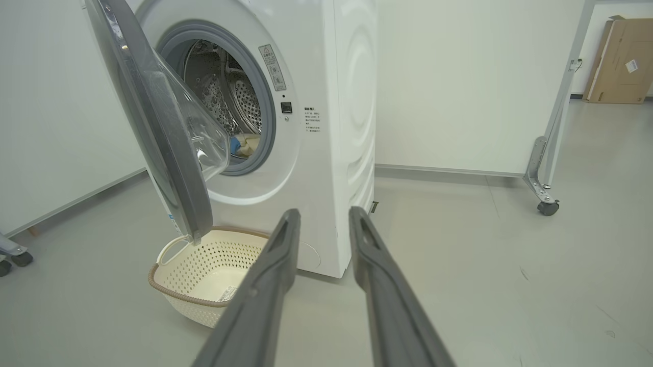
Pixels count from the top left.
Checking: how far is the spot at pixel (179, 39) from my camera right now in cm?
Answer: 50.7 cm
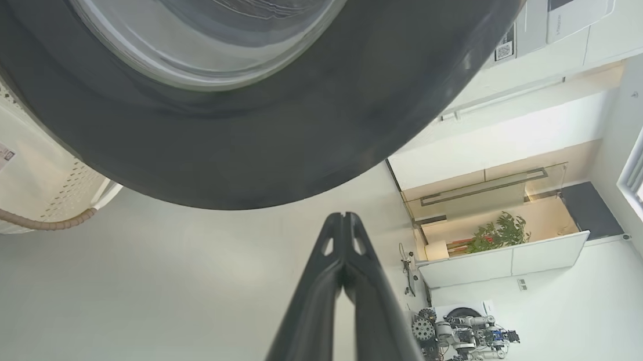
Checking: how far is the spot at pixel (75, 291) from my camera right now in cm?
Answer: 45.6 cm
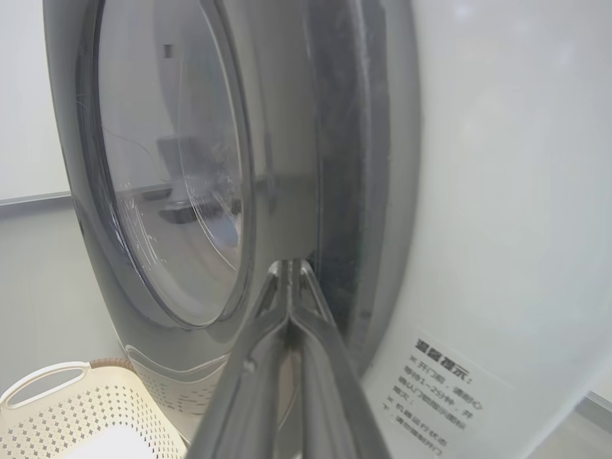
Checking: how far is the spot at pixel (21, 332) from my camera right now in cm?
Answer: 62.2 cm
